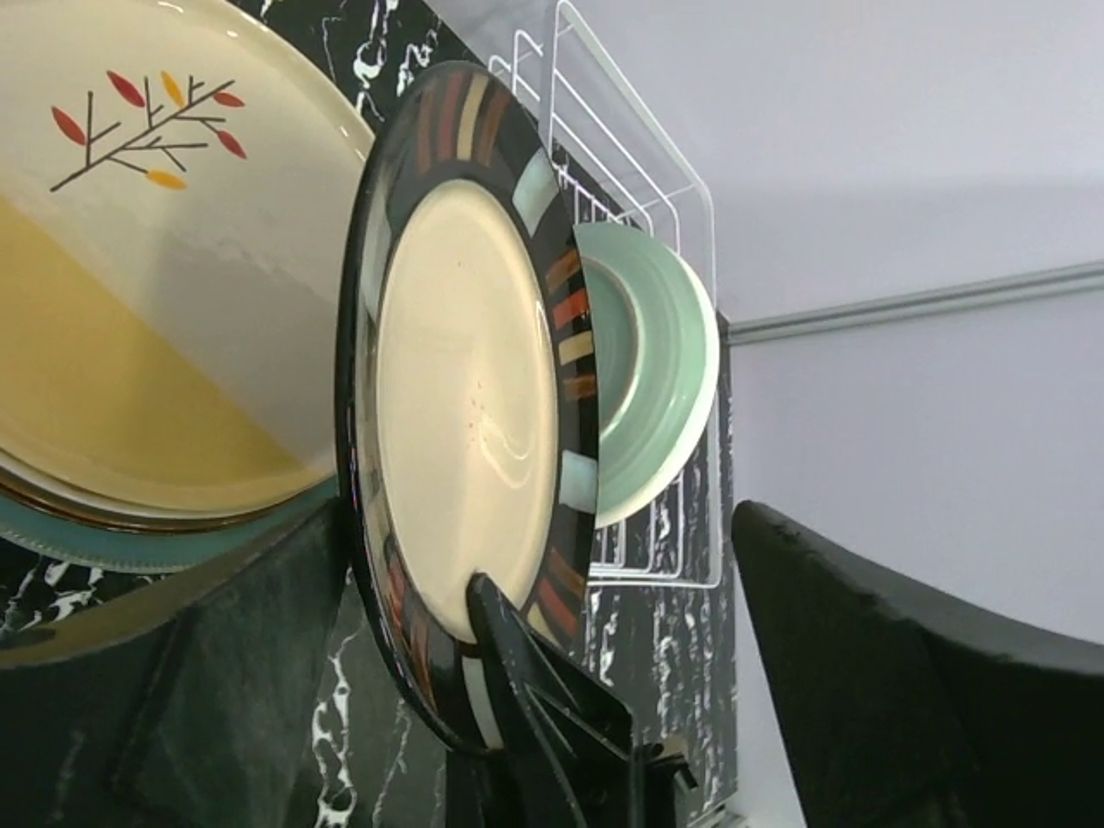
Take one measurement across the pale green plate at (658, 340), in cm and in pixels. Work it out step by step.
Real size ≈ 15.7 cm
Edge pixels: (642, 231), (662, 489)
Size in pixels = √((662 - 642)² + (489 - 231)²) = 259 px
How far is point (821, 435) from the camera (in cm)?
100.4
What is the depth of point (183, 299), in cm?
25.6
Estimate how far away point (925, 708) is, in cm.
7.5
